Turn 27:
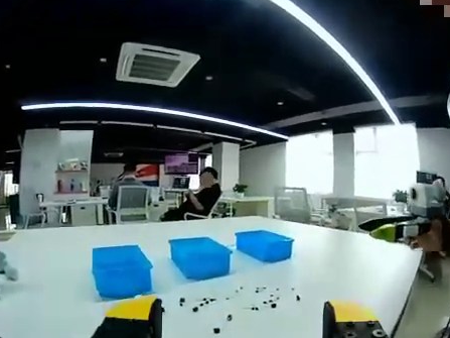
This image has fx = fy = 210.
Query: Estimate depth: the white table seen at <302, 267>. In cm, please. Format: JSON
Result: {"value_cm": 47}
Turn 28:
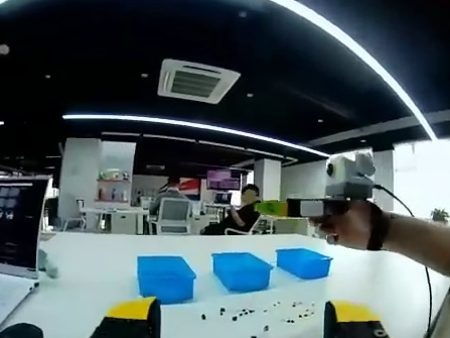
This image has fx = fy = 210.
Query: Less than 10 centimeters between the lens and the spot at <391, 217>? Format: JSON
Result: {"value": false}
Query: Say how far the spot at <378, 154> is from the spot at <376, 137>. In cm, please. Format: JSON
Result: {"value_cm": 53}
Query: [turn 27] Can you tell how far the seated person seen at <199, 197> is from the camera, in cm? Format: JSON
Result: {"value_cm": 252}
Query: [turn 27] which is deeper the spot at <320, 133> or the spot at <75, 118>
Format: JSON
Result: {"value": "spot at <320, 133>"}
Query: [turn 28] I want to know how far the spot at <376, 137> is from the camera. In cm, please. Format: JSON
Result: {"value_cm": 369}
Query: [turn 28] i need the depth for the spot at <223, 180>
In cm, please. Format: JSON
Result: {"value_cm": 367}
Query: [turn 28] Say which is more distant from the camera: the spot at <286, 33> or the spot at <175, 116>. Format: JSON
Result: {"value": "spot at <175, 116>"}
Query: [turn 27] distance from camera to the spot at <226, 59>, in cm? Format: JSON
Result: {"value_cm": 251}
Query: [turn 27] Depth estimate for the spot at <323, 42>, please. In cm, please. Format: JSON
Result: {"value_cm": 179}
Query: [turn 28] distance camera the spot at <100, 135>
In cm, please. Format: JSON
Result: {"value_cm": 453}
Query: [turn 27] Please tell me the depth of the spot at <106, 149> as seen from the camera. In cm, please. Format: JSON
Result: {"value_cm": 479}
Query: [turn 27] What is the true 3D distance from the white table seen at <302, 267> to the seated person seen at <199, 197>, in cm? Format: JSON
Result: {"value_cm": 210}
